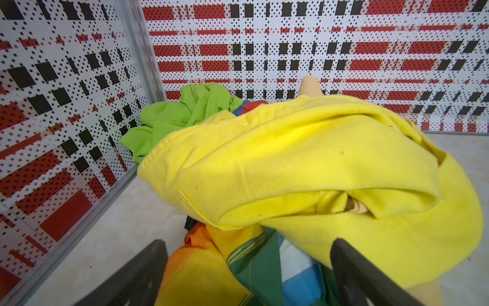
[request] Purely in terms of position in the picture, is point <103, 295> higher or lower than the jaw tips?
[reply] Lower
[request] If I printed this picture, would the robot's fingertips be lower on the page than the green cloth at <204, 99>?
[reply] Yes
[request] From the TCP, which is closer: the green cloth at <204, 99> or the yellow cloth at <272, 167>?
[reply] The yellow cloth
